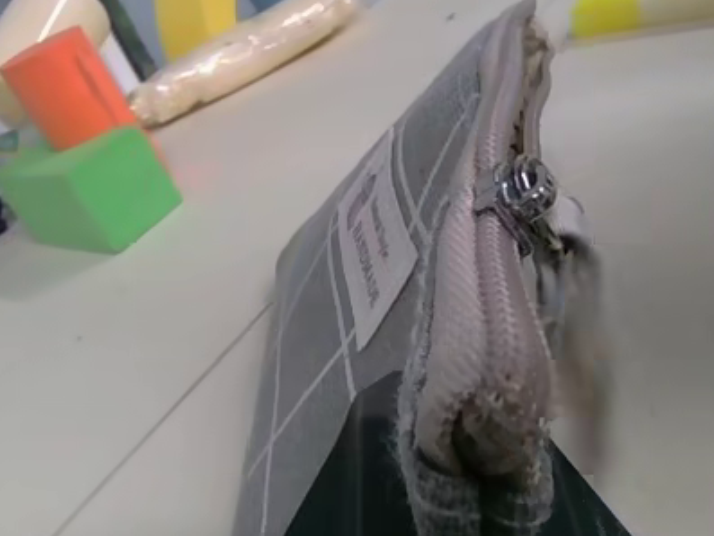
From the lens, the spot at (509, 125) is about 4 inches away.
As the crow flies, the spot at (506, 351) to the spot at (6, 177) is 17 inches.
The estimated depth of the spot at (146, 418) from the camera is 10 inches.
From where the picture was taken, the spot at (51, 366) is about 12 inches away.
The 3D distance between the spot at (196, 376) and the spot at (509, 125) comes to 7 inches.
